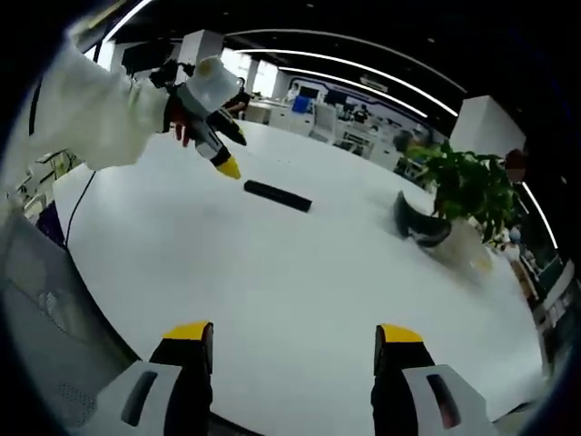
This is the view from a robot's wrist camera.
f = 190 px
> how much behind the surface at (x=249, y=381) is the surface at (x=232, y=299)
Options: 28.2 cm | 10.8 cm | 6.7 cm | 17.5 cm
6.7 cm
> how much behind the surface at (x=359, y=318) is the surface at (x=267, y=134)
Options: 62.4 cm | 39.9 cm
62.4 cm
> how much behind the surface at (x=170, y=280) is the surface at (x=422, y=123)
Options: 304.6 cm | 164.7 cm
304.6 cm
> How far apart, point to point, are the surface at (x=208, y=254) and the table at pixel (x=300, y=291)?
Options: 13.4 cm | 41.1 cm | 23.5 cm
13.4 cm
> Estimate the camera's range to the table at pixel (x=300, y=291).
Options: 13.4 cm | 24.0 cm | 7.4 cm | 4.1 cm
24.0 cm
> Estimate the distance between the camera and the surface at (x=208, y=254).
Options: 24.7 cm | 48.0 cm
24.7 cm
